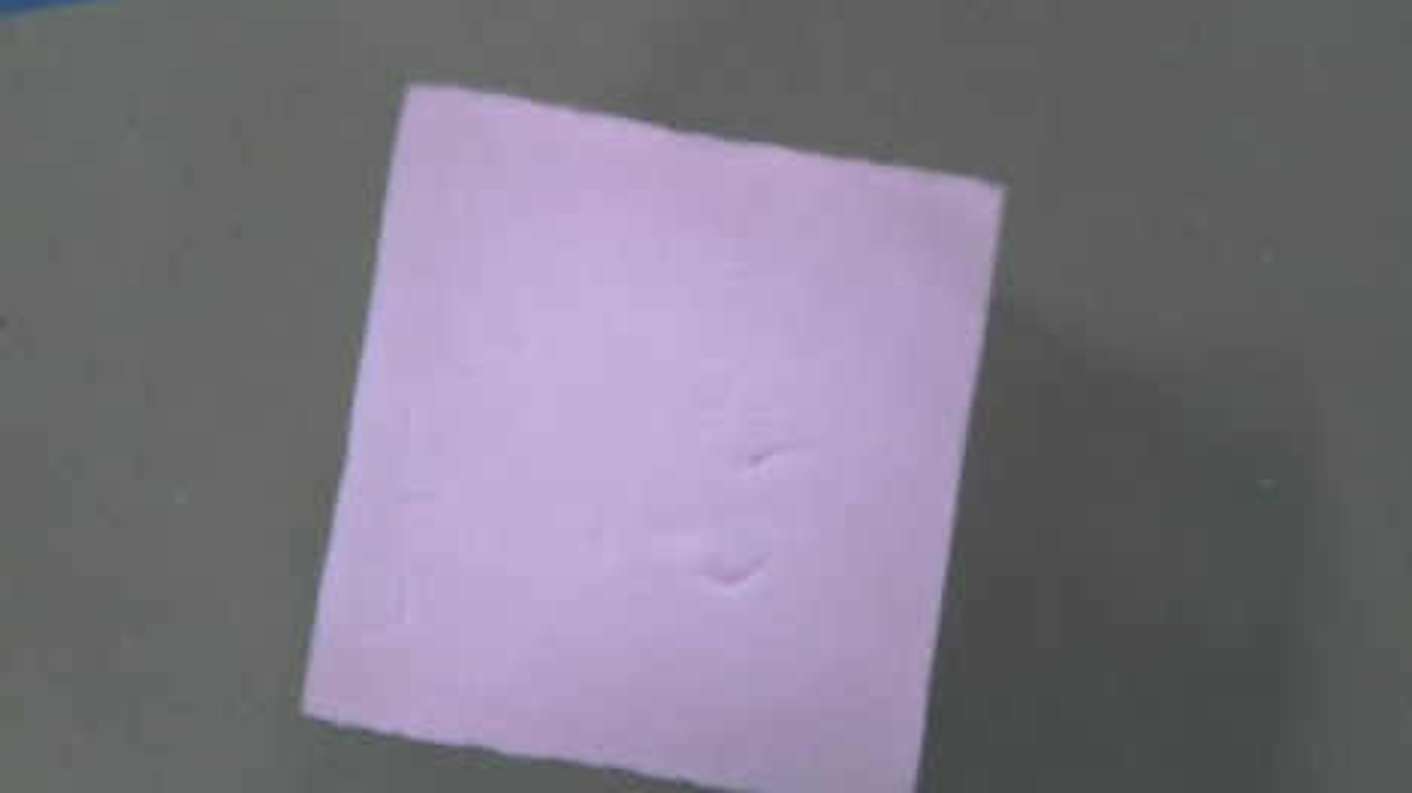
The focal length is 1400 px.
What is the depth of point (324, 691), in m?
0.13
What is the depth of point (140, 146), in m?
0.19
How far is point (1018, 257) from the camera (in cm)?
19.6
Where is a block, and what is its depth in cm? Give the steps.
Location: (644, 520)
Edge pixels: (604, 763), (708, 139)
Size in the image = sqrt((708 - 604)**2 + (763 - 139)**2) = 633 px
Actual size ~ 6.1 cm
Depth = focal length * actual size / size in the image = 1400 * 6.1 / 633 = 13.5 cm
